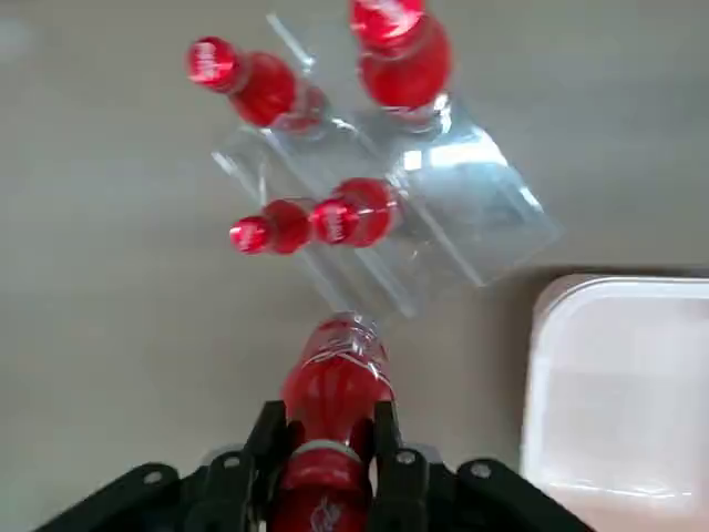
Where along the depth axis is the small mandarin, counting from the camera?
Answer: I can't spot any small mandarin.
Where in the image do you see a held bottle, and how far from the camera (in metres)?
Answer: <332, 382>, 0.162 meters
Which one's further back, the point at <58, 340> or the point at <532, 354>?
Answer: Probably the point at <58, 340>.
